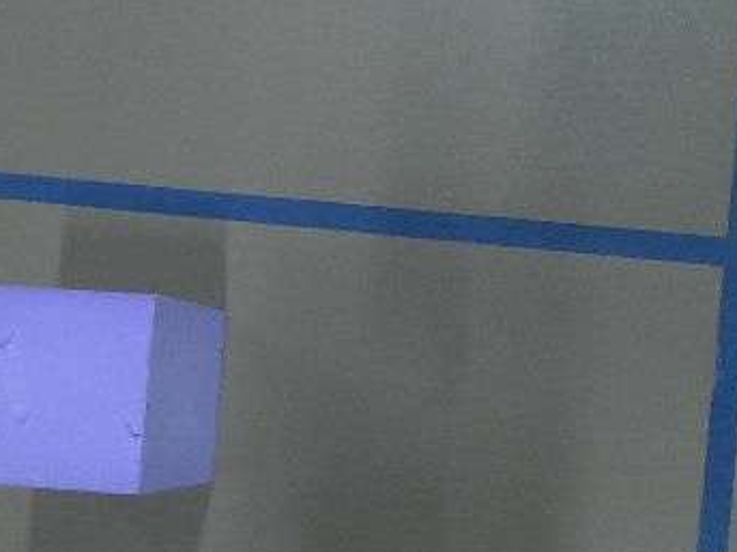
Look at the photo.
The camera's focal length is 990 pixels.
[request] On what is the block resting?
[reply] On a grey surface.
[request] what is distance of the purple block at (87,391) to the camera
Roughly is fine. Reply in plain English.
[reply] The camera is separated from the purple block at (87,391) by 311 mm.
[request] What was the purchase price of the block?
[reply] The photo cannot show that.
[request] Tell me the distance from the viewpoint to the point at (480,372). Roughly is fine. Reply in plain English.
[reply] As far as I can tell, the point at (480,372) is 348 mm from the camera.
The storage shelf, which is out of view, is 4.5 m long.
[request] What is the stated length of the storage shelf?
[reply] The storage shelf is stated to be 4.5 m long.
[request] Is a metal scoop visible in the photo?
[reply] No, none is visible.
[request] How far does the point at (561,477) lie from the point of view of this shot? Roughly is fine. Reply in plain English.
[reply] In camera coordinates, the point at (561,477) has a depth of 337 mm.
